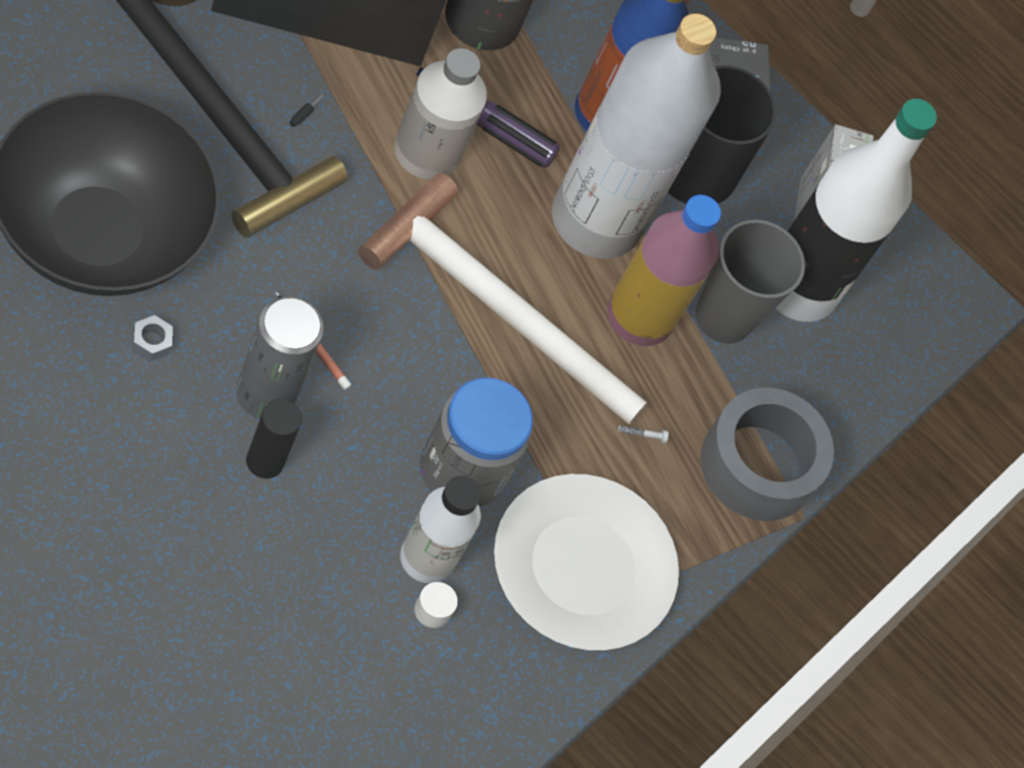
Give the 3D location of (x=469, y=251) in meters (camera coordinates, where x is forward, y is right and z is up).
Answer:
(2.480, -0.038, 0.119)

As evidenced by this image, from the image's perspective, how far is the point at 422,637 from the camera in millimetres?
2301

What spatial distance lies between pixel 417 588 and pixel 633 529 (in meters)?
0.20

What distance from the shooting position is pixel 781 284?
246.2cm

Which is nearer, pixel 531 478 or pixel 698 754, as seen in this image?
pixel 531 478

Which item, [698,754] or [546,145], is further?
[698,754]

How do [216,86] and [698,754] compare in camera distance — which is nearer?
[216,86]

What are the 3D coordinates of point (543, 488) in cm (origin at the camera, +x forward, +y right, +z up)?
(237.5, 2.7, -9.0)

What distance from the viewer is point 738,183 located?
8.485 ft

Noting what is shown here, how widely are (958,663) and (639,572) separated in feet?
3.60

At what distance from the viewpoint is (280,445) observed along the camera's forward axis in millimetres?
2274

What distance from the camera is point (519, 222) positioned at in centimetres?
250.7

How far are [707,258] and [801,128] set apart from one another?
0.32 m

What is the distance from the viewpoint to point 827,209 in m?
2.39

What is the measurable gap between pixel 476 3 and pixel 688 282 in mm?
350

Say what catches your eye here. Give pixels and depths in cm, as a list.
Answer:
- nut [155,328]: 236.1 cm
- jar [478,437]: 227.2 cm

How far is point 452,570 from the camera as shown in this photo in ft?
7.63

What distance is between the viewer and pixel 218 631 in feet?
7.42
